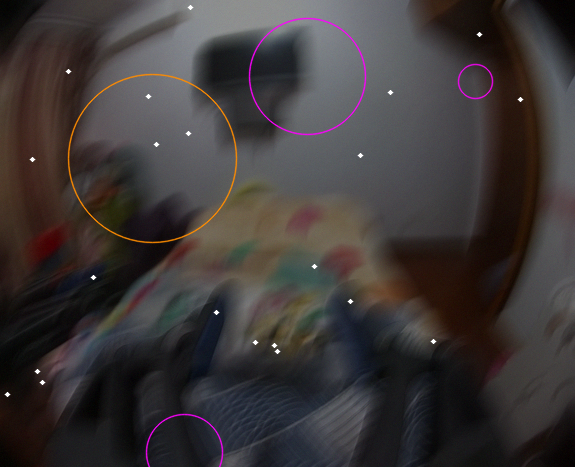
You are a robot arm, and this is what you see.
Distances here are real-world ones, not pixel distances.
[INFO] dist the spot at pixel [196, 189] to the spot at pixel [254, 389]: 1.602 m
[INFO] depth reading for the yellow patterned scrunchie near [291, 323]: 0.177 m
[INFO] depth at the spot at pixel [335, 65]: 1.157 m
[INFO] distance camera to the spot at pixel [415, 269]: 1.472 m
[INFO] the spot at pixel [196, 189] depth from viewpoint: 1.578 m
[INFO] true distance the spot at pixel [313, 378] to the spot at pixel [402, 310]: 0.217 m
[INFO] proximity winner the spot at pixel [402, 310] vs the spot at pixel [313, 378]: the spot at pixel [313, 378]
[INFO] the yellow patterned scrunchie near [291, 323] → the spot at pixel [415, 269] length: 1.657 m
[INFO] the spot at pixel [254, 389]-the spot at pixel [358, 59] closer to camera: the spot at pixel [254, 389]
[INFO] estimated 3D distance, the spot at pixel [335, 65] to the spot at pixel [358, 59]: 0.181 m
